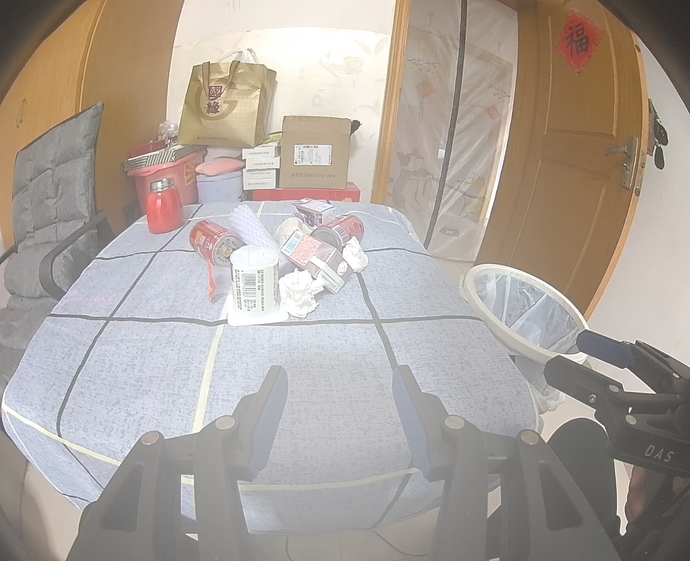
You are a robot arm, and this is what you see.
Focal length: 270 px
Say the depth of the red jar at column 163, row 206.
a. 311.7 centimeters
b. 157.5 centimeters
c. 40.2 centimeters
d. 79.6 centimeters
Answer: c
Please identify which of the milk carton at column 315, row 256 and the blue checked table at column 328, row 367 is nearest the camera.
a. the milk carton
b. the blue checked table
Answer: b
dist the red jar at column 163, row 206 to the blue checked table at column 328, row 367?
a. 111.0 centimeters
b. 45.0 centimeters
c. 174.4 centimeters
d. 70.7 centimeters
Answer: b
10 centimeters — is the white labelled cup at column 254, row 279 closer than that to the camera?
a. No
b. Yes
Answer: a
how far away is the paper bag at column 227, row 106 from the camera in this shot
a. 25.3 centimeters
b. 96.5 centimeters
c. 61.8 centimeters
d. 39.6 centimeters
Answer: c
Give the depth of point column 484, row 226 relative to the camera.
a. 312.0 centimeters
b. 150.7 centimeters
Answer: b
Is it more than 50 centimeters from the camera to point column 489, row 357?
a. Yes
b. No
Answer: b
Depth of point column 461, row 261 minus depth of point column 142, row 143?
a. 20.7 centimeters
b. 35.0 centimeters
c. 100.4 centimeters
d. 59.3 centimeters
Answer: c
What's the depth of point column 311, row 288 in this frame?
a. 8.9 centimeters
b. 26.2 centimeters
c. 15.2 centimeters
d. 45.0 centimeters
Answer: b
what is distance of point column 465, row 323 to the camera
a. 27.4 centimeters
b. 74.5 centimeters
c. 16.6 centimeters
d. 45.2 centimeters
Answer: a
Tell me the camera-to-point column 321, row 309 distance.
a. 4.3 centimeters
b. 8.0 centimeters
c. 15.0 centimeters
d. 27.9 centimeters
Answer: d
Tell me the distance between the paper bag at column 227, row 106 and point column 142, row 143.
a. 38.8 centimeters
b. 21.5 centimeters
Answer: a
